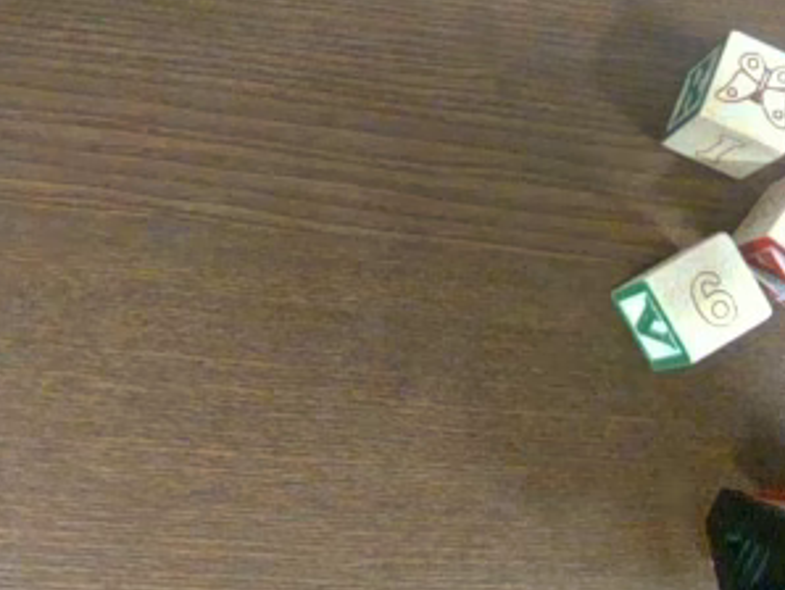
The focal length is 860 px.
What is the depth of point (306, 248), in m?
0.28
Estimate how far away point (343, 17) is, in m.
0.28
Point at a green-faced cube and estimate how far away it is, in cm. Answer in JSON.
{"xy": [694, 304], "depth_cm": 25.7}
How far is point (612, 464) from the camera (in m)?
0.28
